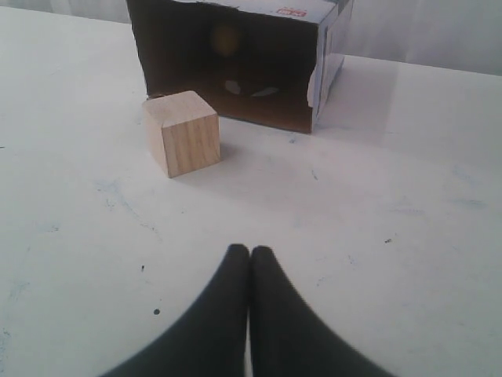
1. Along the direction of approach, how far does the cube near (183,132) lie ahead of the tips? Tell me briefly.
26.5 cm ahead.
